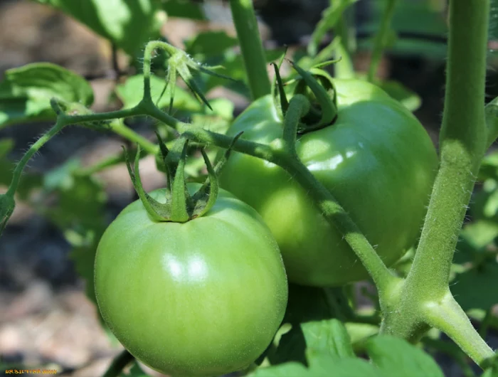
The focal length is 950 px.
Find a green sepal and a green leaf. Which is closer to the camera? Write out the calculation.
Green sepal: at (210, 182), depth ≈ 30.6 cm
Green leaf: at (156, 89), depth ≈ 44.2 cm
Depths: 30.6 < 44.2
Answer: green sepal
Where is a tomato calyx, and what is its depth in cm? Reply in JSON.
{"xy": [177, 183], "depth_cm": 30.4}
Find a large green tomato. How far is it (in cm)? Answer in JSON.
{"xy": [351, 171], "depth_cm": 33.8}
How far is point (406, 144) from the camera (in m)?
0.349
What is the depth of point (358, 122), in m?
0.350
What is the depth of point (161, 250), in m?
0.301
